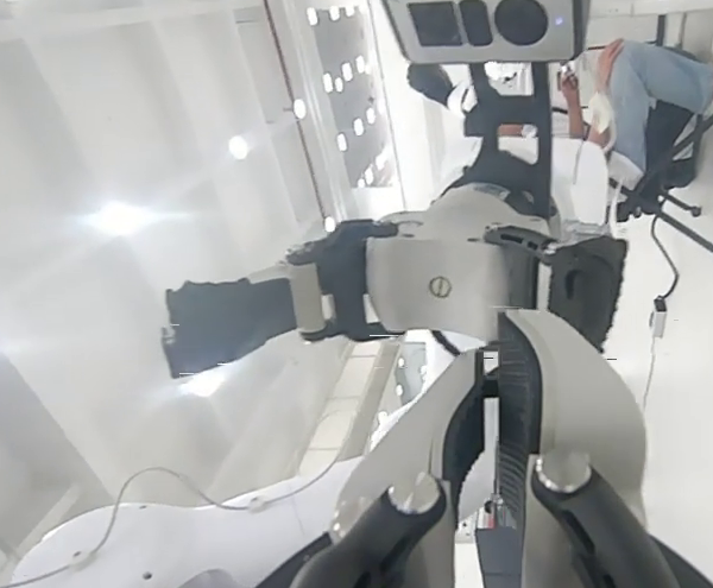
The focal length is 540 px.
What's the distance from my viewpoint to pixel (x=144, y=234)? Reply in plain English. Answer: Depth: 5.53 metres.
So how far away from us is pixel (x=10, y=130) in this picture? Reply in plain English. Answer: Depth: 4.82 metres.
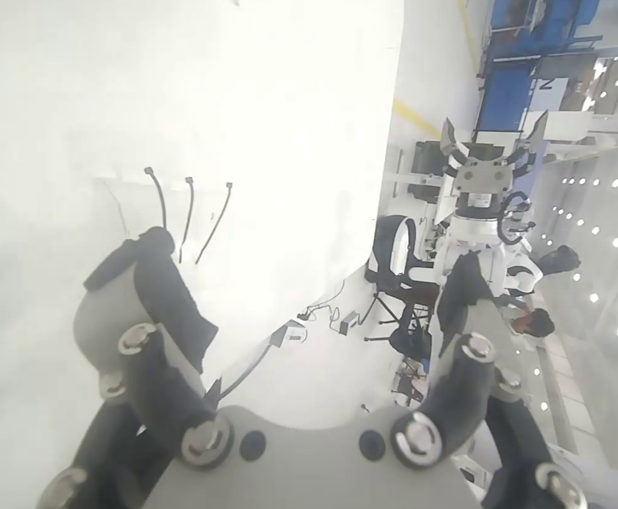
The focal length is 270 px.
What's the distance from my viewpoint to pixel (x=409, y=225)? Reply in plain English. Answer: Depth: 2.43 metres.
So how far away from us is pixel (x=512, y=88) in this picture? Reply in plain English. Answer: Depth: 3.85 metres.
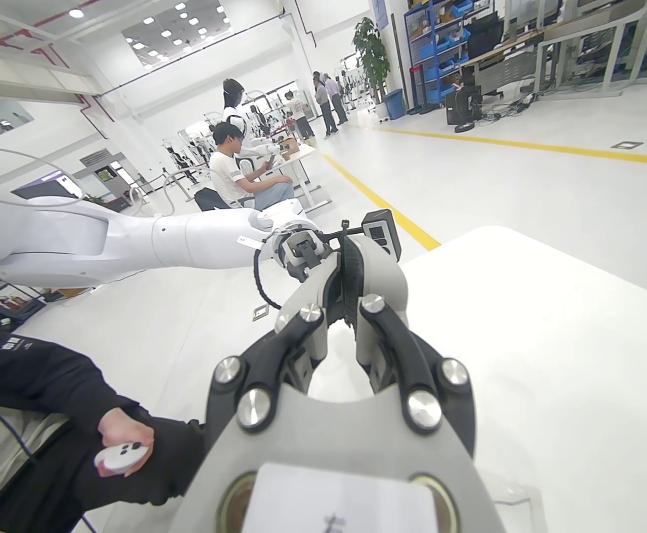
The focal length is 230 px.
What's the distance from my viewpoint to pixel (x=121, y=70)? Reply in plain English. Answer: Depth: 4.88 metres.
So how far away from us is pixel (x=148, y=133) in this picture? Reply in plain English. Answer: Depth: 5.35 metres.
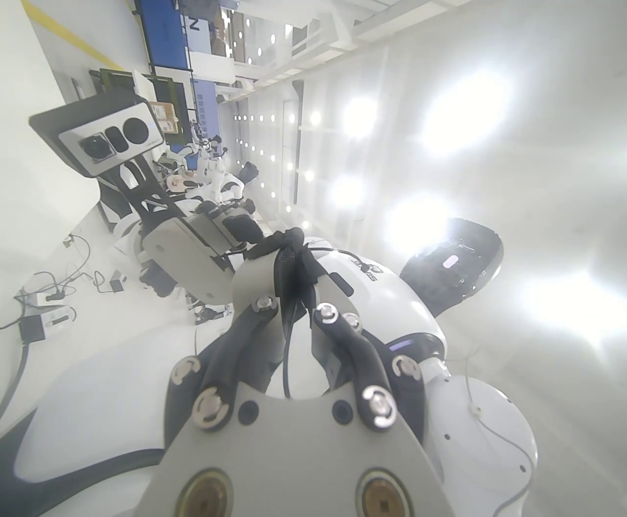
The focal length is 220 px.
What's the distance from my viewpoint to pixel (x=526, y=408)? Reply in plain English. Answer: Depth: 2.95 metres.
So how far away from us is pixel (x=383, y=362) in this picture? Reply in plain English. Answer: Depth: 0.07 metres.
